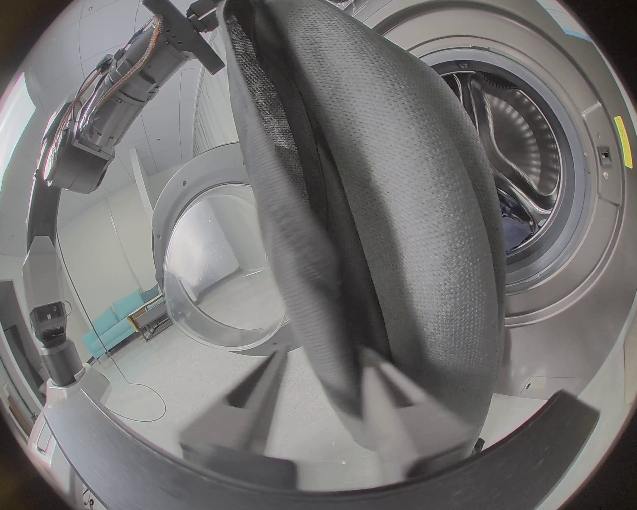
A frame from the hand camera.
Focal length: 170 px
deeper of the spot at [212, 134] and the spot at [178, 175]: spot at [212, 134]
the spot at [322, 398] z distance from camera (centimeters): 43.3
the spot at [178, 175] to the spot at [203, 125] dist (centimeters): 286.8
